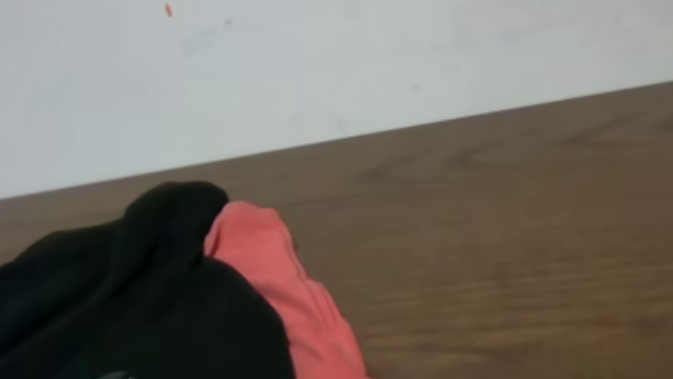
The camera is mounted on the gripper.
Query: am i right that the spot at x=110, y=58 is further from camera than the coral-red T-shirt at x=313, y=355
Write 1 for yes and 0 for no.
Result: 1
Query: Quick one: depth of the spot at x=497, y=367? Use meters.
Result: 0.300
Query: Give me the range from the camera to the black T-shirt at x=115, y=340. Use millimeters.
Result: 385
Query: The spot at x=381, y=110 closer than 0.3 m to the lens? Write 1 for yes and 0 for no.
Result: 0
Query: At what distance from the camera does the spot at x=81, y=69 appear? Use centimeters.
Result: 60.7
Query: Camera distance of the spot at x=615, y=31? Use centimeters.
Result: 55.6
